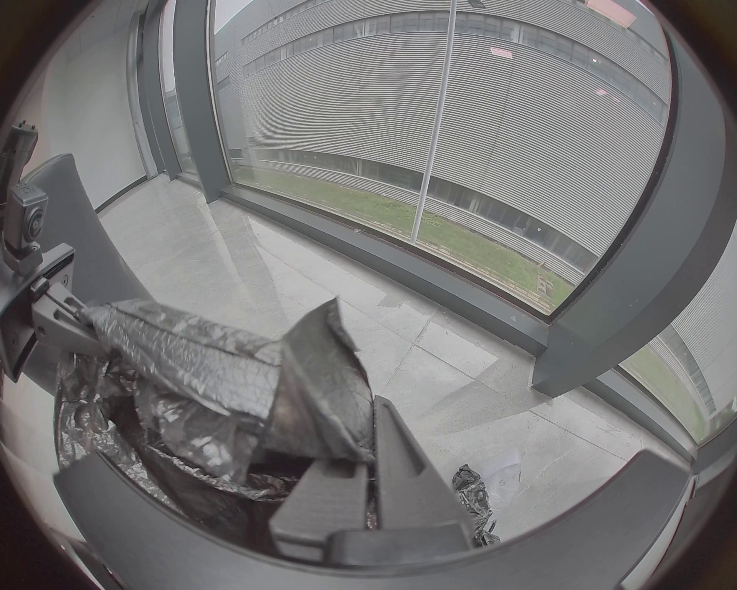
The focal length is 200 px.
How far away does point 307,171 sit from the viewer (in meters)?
0.541

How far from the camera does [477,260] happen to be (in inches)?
16.35

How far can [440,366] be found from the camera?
1.159ft

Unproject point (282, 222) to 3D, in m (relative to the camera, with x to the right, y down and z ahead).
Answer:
(-0.298, -0.253, 0.638)

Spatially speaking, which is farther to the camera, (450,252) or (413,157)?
(450,252)

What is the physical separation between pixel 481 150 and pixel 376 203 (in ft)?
0.906

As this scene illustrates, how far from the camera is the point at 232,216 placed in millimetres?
700

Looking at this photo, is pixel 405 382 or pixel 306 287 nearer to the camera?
pixel 405 382

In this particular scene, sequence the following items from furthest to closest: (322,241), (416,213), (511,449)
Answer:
(322,241), (416,213), (511,449)

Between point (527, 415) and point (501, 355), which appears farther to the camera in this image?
point (501, 355)

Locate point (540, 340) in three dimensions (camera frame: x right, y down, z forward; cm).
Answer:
(36.5, 9.3, 33.8)

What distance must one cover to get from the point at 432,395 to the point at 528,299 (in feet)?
1.018

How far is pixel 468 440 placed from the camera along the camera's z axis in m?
0.265

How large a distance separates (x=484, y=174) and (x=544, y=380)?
40.5 centimetres

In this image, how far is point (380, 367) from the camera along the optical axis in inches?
13.79

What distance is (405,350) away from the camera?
0.374 meters

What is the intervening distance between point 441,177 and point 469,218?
10.2 cm

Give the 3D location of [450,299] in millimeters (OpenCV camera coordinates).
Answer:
(180, 7, 422)

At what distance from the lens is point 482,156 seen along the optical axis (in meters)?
0.284

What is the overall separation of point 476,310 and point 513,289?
0.363 feet

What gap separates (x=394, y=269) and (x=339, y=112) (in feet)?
1.342

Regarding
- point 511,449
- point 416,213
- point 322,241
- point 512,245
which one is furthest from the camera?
point 322,241

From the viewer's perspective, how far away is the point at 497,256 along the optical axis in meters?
0.380
